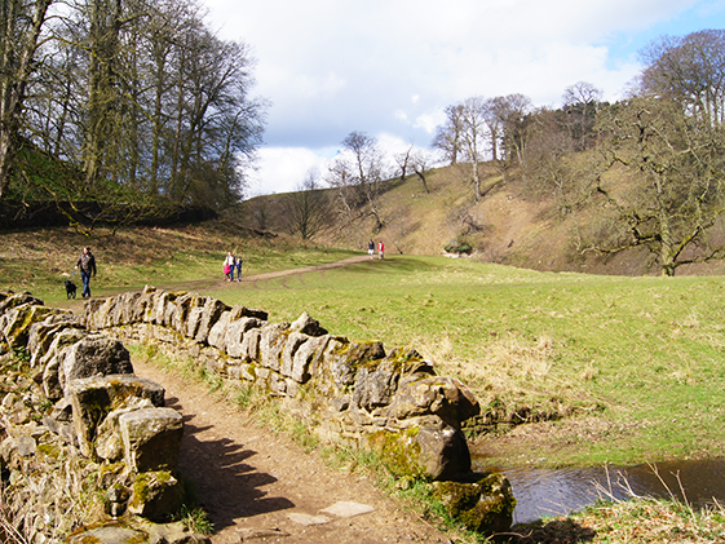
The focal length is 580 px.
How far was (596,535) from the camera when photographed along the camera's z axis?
4789 millimetres

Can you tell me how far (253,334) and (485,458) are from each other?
3953mm

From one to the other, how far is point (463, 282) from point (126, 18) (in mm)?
16850

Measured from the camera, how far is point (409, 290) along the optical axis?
20126 mm

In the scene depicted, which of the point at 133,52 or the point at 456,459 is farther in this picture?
the point at 133,52

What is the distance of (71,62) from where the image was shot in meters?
18.5

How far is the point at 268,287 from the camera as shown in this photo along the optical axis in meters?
23.3

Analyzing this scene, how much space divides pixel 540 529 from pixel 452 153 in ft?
243

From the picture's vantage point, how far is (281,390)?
7.25 metres

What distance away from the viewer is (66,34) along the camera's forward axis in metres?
20.5

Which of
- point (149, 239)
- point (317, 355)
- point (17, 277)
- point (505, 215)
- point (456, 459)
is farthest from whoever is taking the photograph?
point (505, 215)

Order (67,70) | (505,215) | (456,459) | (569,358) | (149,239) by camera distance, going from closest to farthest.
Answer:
1. (456,459)
2. (569,358)
3. (67,70)
4. (149,239)
5. (505,215)

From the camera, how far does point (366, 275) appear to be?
29.5 m

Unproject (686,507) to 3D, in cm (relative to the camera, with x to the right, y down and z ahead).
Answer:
(279, 203, 514)

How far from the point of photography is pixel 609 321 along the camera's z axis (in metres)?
15.6

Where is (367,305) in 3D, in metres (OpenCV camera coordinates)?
(0.13, 0.92, 15.81)

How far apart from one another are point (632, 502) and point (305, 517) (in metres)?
3.07

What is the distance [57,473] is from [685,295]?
17759mm

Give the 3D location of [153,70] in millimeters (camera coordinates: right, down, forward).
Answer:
(-7927, -7630, 21407)

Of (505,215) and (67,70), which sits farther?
(505,215)

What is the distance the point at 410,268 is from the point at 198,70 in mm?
21480

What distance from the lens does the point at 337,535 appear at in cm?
447

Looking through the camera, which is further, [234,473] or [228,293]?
[228,293]
